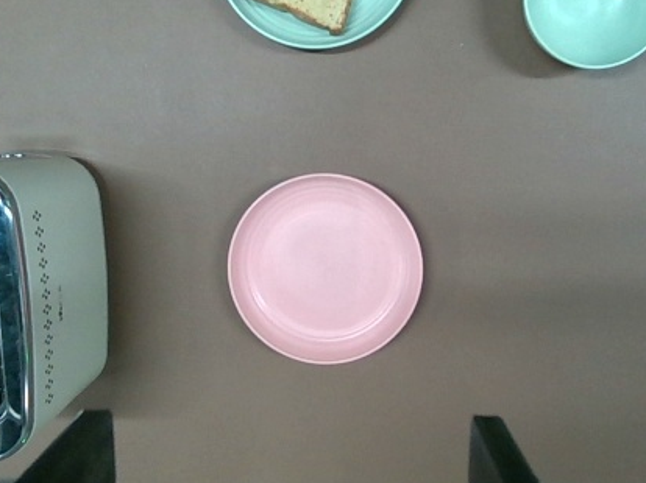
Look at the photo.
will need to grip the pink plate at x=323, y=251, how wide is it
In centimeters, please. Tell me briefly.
For the pink plate at x=323, y=251, the width is 20.0 cm.

